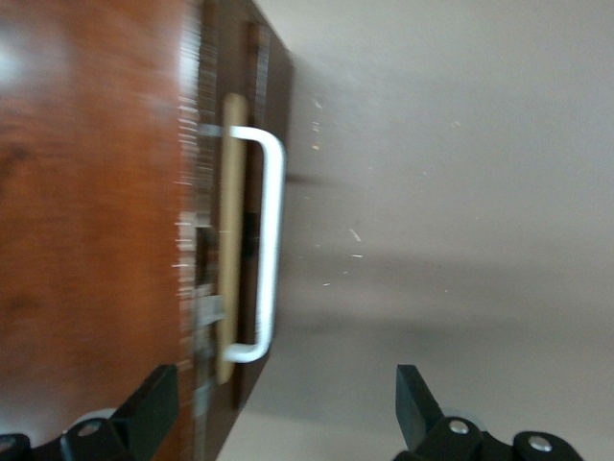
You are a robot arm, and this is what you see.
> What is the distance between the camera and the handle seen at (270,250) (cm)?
~24.6 cm
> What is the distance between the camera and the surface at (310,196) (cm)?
~39.9 cm
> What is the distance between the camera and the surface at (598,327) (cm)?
~38.2 cm
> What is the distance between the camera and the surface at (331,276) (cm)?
~41.2 cm
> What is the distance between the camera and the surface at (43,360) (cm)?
~23.2 cm
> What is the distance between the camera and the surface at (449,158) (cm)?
~37.3 cm
